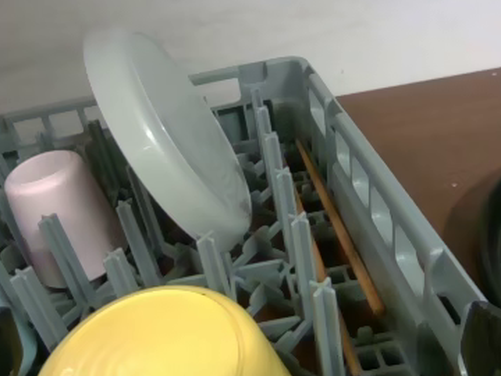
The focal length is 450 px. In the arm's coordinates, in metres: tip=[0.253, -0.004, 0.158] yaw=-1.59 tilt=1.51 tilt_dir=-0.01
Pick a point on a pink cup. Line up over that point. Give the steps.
Pink cup: pixel (50, 183)
Going straight down, the gripper lands: below the image
Gap right in the image ≈ -0.141 m
Gap up in the image ≈ 0.192 m
Image right, in the arm's axes = (cos(yaw), sin(yaw)) = (cos(-1.59), sin(-1.59)) = (-0.019, -1.000)
Image up, in the arm's axes = (-sin(yaw), cos(yaw)) = (1.000, -0.019)
Move = gap right * image right + gap up * image up = -0.141 * (-0.019, -1.000) + 0.192 * (1.000, -0.019) = (0.195, 0.137) m
Goal = tip + move = (0.253, -0.004) + (0.195, 0.137) = (0.448, 0.133) m
Length of the move = sqrt(0.195^2 + 0.137^2) = 0.238 m
Lined up already (within 0.02 m)? 0.238 >= 0.02, so no
